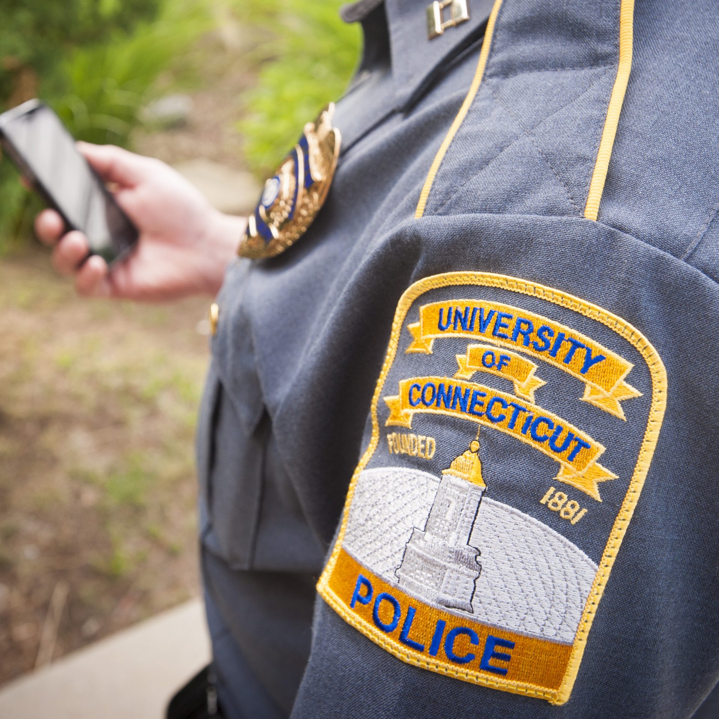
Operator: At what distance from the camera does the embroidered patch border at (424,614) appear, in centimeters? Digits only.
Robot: 24.0
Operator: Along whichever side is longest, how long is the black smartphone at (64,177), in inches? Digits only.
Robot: 4.5
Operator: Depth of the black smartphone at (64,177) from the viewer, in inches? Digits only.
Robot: 21.3
